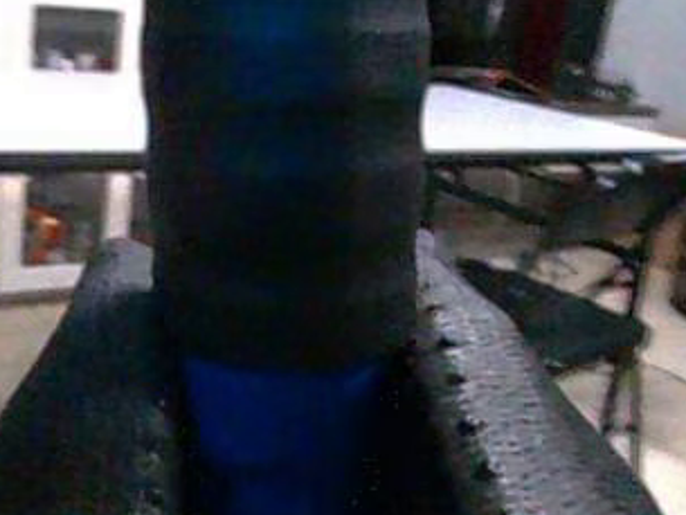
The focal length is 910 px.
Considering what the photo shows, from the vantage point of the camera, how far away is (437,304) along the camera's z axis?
7.9 centimetres

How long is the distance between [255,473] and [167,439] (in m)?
0.01

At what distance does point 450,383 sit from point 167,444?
2.2cm

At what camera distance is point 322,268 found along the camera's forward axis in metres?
0.07

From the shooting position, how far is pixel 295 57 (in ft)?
0.20

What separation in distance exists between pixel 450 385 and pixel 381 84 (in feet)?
0.08

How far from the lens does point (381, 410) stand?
0.07 m

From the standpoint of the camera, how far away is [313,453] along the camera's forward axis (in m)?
0.07

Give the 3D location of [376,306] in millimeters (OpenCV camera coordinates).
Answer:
(2, 4, 69)

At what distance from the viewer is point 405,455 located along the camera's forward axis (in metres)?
0.07

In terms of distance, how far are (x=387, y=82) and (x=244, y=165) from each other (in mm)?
12

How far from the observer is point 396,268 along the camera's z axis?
70mm

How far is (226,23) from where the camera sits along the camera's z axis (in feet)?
0.20

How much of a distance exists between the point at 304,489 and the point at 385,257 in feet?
0.07

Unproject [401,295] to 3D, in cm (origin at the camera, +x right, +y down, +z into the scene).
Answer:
(0.4, 0.3, 7.1)

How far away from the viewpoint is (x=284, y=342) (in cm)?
6.7

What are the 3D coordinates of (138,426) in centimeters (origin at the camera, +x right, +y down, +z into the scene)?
(-1.4, 1.2, 6.2)
